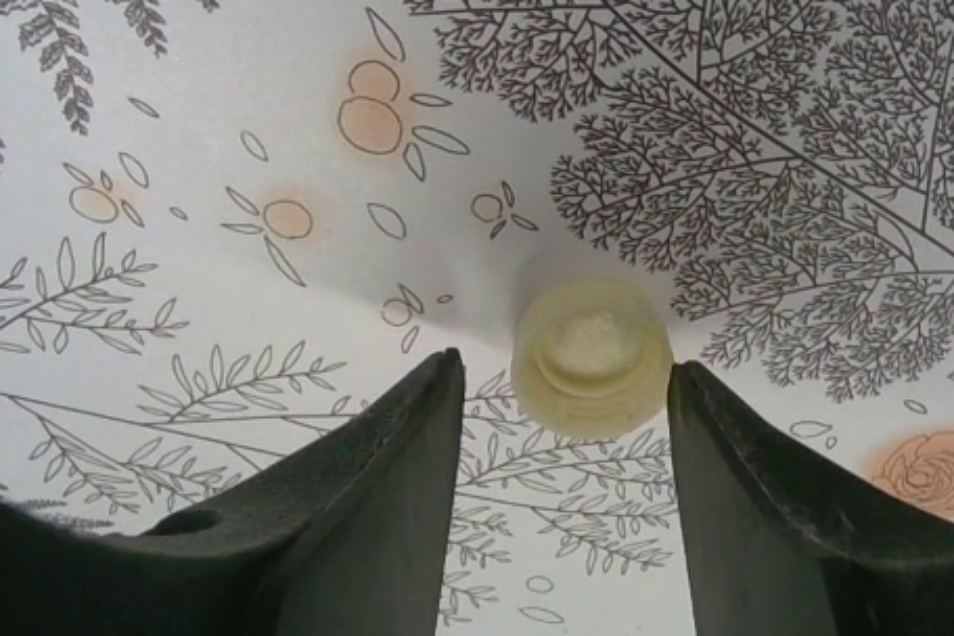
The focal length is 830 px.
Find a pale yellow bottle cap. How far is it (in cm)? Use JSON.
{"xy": [591, 373], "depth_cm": 15.9}
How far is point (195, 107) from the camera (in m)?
0.137
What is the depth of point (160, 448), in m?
0.173
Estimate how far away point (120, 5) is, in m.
0.128
